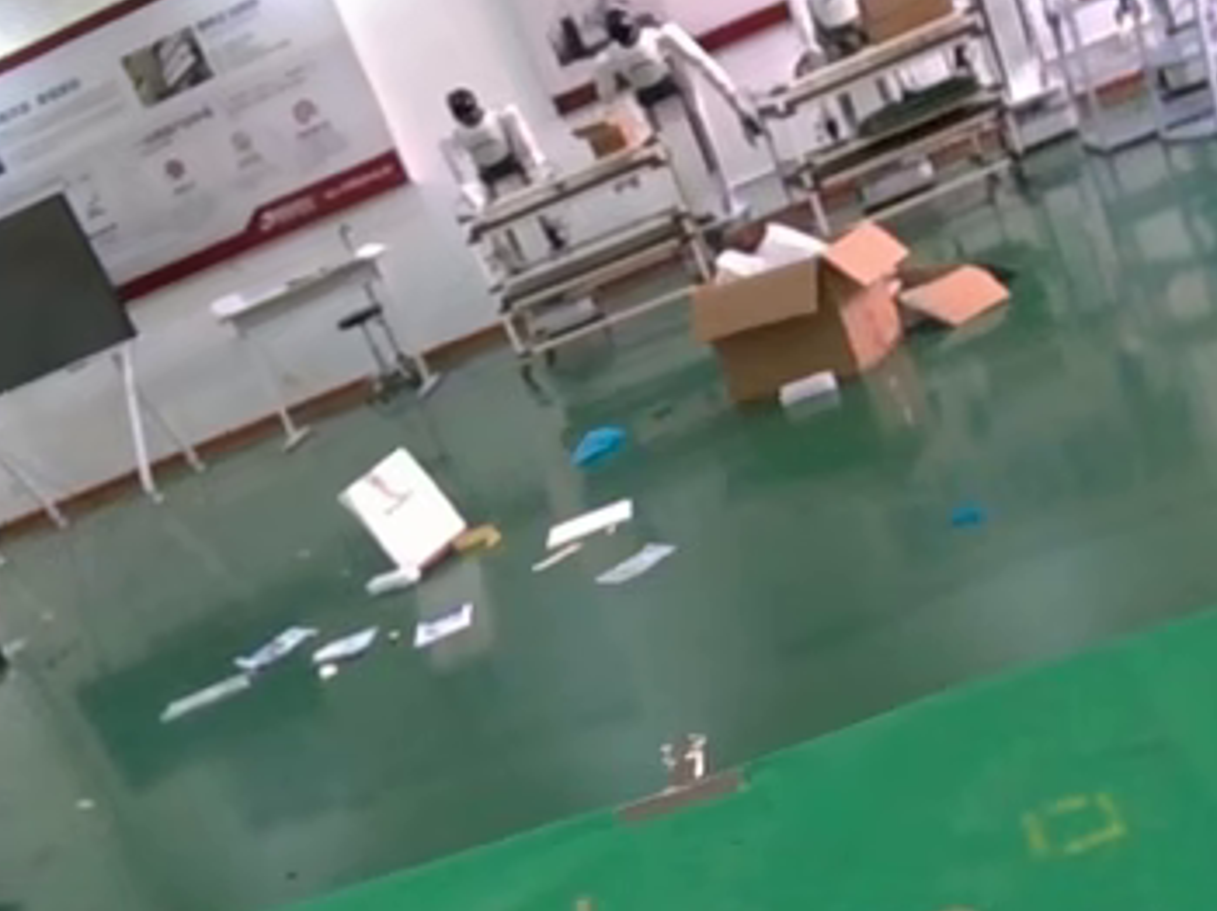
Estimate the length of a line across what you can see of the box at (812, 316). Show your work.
True span ≈ 63.4 cm
Endpoints: (718, 353), (896, 285)
Apparent span = sqrt((896 - 718)^2 + (353 - 285)^2) = 191 px
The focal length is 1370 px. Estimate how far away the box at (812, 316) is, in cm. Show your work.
Depth = focal length * true span / apparent span = 1370 * 63.4 / 191 = 454.8 cm
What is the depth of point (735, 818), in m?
0.716
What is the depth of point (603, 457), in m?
4.904
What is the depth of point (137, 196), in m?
7.268
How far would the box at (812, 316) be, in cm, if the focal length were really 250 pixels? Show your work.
Depth = focal length * true span / apparent span = 250 * 63.4 / 191 = 83.0 cm
